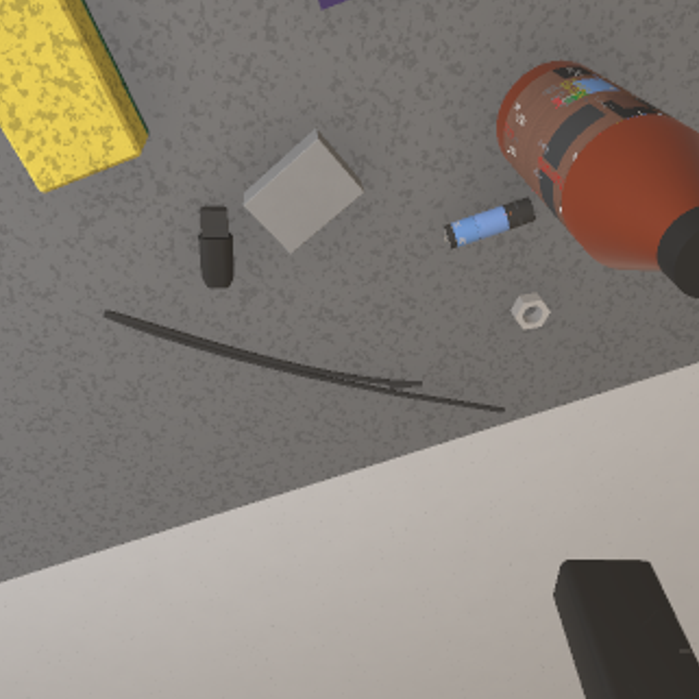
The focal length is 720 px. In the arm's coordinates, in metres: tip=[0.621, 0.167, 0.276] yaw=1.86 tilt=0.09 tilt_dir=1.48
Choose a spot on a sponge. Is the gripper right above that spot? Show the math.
Sponge: pixel (46, 75)
Spot straight below the gripper: (264, 91)
Gap right in the image ≈ -0.097 m
Gap up in the image ≈ 0.016 m
Image right, in the arm's axes = (cos(yaw), sin(yaw)) = (cos(1.86), sin(1.86)) = (-0.285, 0.958)
Image up, in the arm's axes = (-sin(yaw), cos(yaw)) = (-0.958, -0.285)
Move = gap right × image right + gap up × image up = -0.097 × (-0.285, 0.958) + 0.016 × (-0.958, -0.285) = (0.012, -0.097) m
New position = tip + move = (0.621, 0.167) + (0.012, -0.097) = (0.633, 0.070) m
Distance to move = √(0.012² + (-0.097)²) = 0.098 m
Lined up (within 0.02 m)? 0.098 ≥ 0.02, so no
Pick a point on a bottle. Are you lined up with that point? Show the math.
Bottle: pixel (626, 179)
Spot straight below the gripper: (264, 91)
Gap right in the image ≈ 0.134 m
Gap up in the image ≈ -0.003 m
Image right, in the arm's axes = (cos(yaw), sin(yaw)) = (cos(1.86), sin(1.86)) = (-0.285, 0.958)
Image up, in the arm's axes = (-sin(yaw), cos(yaw)) = (-0.958, -0.285)
Move = gap right × image right + gap up × image up = 0.134 × (-0.285, 0.958) + (-0.003) × (-0.958, -0.285) = (-0.035, 0.129) m
New position = tip + move = (0.621, 0.167) + (-0.035, 0.129) = (0.586, 0.296) m
Distance to move = √((-0.035)² + 0.129²) = 0.134 m
Lined up (within 0.02 m)? 0.134 ≥ 0.02, so no
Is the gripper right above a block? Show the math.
Block: pixel (303, 192)
Spot straight below the gripper: (264, 91)
Gap right in the image ≈ 0.017 m
Gap up in the image ≈ -0.047 m
Image right, in the arm's axes = (cos(yaw), sin(yaw)) = (cos(1.86), sin(1.86)) = (-0.285, 0.958)
Image up, in the arm's axes = (-sin(yaw), cos(yaw)) = (-0.958, -0.285)
Move = gap right × image right + gap up × image up = 0.017 × (-0.285, 0.958) + (-0.047) × (-0.958, -0.285) = (0.040, 0.030) m
New position = tip + move = (0.621, 0.167) + (0.040, 0.030) = (0.661, 0.197) m
Distance to move = √(0.040² + 0.030²) = 0.050 m
Lined up (within 0.02 m)? 0.050 ≥ 0.02, so no
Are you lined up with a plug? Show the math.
Plug: pixel (216, 247)
Spot straight below the gripper: (264, 91)
Gap right in the image ≈ -0.031 m
Gap up in the image ≈ -0.079 m
Image right, in the arm's axes = (cos(yaw), sin(yaw)) = (cos(1.86), sin(1.86)) = (-0.285, 0.958)
Image up, in the arm's axes = (-sin(yaw), cos(yaw)) = (-0.958, -0.285)
Move = gap right × image right + gap up × image up = -0.031 × (-0.285, 0.958) + (-0.079) × (-0.958, -0.285) = (0.085, -0.007) m
New position = tip + move = (0.621, 0.167) + (0.085, -0.007) = (0.706, 0.160) m
Distance to move = √(0.085² + (-0.007)²) = 0.085 m
Lined up (within 0.02 m)? 0.085 ≥ 0.02, so no
